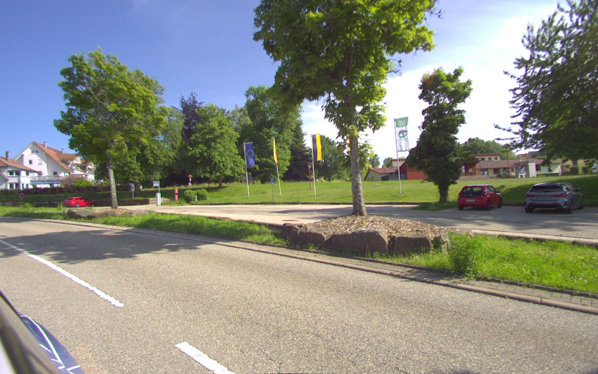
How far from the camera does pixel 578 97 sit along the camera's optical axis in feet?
57.0

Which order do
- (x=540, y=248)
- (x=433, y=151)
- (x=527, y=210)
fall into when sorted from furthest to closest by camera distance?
(x=433, y=151) → (x=527, y=210) → (x=540, y=248)

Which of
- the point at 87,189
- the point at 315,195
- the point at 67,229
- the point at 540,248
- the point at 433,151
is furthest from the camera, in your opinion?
the point at 87,189

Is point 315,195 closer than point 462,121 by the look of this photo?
No

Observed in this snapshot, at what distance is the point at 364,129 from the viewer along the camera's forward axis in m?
8.99

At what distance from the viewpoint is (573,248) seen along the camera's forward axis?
6.03 meters

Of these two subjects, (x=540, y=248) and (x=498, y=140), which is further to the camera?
(x=498, y=140)

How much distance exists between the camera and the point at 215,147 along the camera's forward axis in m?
49.0

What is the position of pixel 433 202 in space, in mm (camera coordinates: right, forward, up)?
(10848, 24229, -1224)

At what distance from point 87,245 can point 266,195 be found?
33.6 meters

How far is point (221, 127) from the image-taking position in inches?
2061

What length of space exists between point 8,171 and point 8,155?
7.64 m

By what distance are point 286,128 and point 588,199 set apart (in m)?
57.2

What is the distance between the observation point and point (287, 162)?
7768 cm

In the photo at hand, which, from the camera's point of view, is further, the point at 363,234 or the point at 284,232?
the point at 284,232

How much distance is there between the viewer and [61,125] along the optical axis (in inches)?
673

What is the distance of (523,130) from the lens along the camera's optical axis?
20.8 meters

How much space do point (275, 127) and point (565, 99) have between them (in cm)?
5505

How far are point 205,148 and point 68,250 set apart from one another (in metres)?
44.1

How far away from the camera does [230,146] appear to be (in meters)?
53.6

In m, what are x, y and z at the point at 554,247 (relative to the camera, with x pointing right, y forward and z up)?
(5.17, 6.18, -1.18)

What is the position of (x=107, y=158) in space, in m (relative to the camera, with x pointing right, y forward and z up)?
(-10.44, 17.35, 1.51)

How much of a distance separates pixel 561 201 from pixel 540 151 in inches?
377
